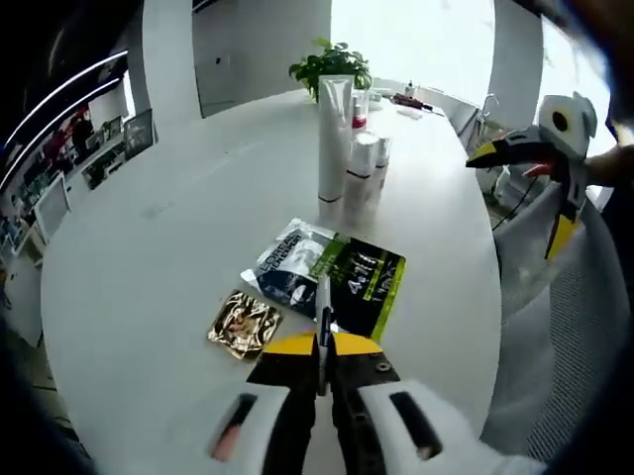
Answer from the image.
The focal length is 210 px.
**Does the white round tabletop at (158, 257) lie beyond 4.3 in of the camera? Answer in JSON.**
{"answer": true}

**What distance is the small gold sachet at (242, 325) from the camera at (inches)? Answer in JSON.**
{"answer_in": 7.3}

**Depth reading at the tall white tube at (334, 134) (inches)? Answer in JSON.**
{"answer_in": 7.9}

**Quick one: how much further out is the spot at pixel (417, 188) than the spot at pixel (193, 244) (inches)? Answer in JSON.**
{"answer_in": 4.0}

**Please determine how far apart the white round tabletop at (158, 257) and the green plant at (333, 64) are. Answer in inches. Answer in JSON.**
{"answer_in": 36.4}

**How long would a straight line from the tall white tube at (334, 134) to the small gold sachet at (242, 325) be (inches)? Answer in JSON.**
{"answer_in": 8.5}

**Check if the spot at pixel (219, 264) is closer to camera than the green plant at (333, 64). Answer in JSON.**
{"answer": true}

